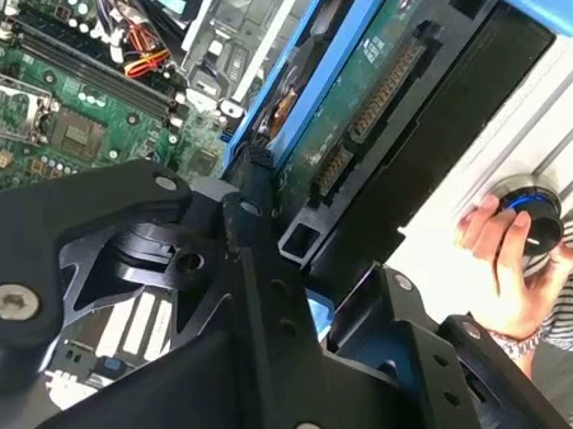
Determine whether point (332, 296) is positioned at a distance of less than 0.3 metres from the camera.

Yes

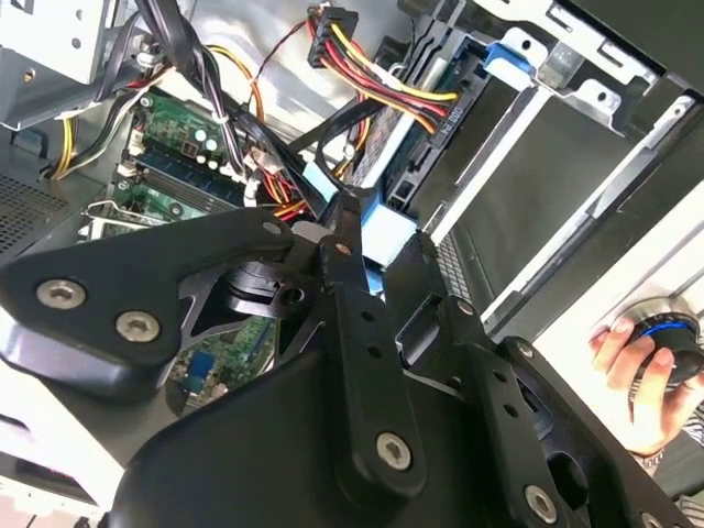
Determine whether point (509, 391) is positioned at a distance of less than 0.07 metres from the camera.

No

